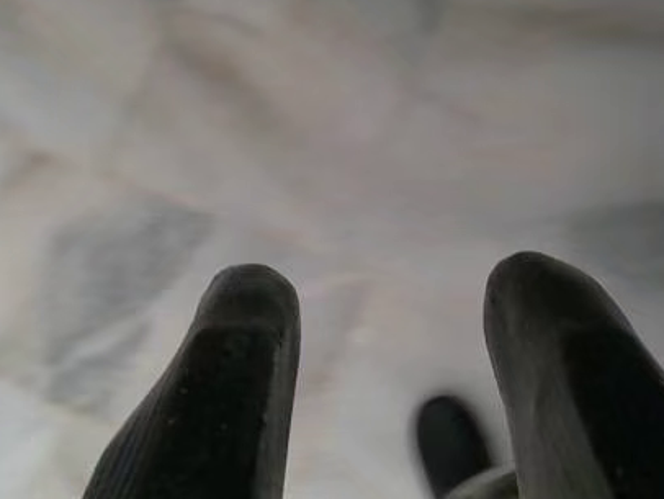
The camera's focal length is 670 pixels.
the spot at column 378, row 238 depth (cm): 68.5
the spot at column 365, row 254 / the spot at column 378, row 238 distance (cm): 2.1
3D distance between the spot at column 349, row 316 and the spot at column 35, row 79 (cm): 45.8
the spot at column 35, row 79 vs the spot at column 416, row 385 closest: spot at column 416, row 385
depth reading for the spot at column 349, row 316 (cm): 67.4
distance camera to the spot at column 327, row 424 (cm): 66.3
dist the spot at column 231, row 31 to the spot at column 327, row 424 (cm): 43.5
